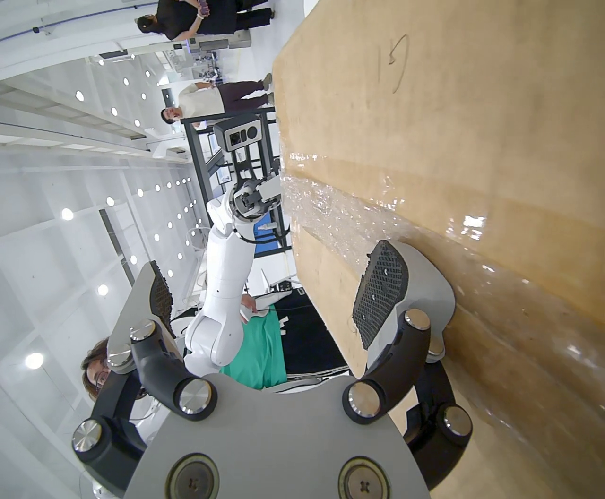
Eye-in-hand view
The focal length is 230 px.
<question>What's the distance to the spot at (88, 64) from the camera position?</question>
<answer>3.68 metres.</answer>
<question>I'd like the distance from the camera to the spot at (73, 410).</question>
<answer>3.04 metres.</answer>
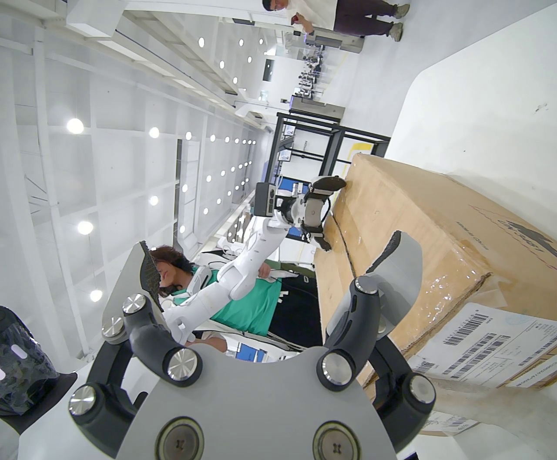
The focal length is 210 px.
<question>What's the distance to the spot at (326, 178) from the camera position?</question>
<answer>0.38 metres.</answer>
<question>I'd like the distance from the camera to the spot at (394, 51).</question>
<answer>2.18 metres.</answer>
